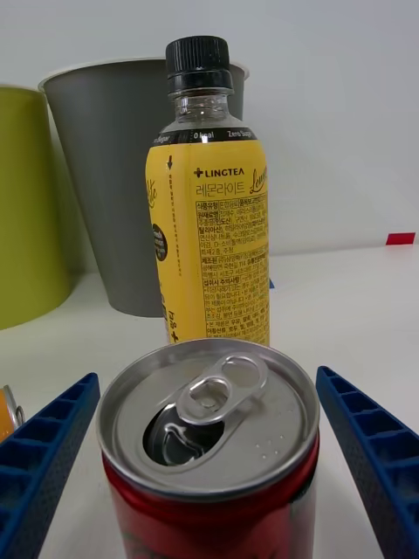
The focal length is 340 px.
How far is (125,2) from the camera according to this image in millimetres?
382

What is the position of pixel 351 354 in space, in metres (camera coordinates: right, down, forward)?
(0.114, 0.059, 0.271)

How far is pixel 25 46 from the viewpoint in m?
0.39

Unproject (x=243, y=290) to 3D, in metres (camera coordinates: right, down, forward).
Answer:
(0.017, 0.005, 0.172)

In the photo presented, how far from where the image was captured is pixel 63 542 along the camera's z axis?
6.00 inches

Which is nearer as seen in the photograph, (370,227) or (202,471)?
(202,471)

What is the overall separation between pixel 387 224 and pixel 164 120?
1.311ft

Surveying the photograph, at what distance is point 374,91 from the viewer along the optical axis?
447 millimetres

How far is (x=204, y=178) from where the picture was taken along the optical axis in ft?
0.49

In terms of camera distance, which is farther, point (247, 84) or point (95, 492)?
point (247, 84)

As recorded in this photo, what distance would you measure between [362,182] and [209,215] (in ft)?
1.39

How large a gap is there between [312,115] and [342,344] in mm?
320

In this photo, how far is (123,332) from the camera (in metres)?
0.33

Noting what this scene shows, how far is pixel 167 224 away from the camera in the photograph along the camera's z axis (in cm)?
16.2

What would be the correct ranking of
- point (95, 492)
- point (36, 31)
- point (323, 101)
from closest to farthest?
1. point (95, 492)
2. point (36, 31)
3. point (323, 101)

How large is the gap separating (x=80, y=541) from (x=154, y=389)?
118 millimetres

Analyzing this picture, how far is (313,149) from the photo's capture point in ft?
1.54

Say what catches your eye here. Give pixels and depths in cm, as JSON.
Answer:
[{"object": "red can", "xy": [210, 454], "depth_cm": 6.9}]
